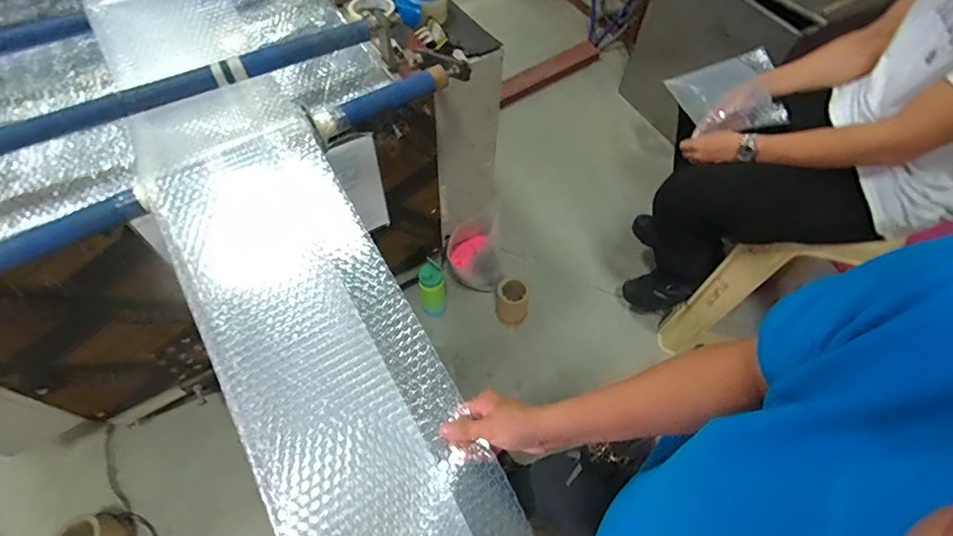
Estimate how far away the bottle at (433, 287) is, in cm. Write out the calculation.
Opposite edges: (429, 258), (435, 317)
Physical size: about 17.9 cm
Apparent size = sqrt((435 - 429)^2 + (317 - 258)^2) = 59 px
Focal length: about 460 px
Depth = focal length * physical size / apparent size = 460 * 17.9 / 59 = 139.6 cm
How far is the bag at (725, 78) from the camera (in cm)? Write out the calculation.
Opposite edges: (674, 99), (773, 65)
Physical size: about 24.5 cm
Apparent size = sqrt((773 - 674)^2 + (99 - 65)^2) = 105 px
Depth = focal length * physical size / apparent size = 460 * 24.5 / 105 = 107.3 cm
